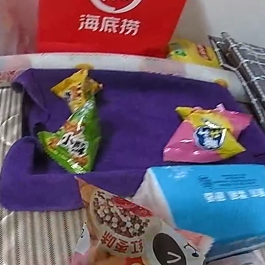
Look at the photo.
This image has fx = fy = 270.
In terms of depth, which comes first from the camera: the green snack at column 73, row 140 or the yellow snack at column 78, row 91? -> The green snack
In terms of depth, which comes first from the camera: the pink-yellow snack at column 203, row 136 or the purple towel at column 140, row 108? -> The pink-yellow snack
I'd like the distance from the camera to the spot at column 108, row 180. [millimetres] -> Approx. 251 mm
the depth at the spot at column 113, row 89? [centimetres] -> Approx. 41.8 cm
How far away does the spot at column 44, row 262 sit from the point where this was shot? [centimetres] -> Approx. 20.7 cm
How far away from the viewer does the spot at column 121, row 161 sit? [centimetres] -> Approx. 31.4 cm
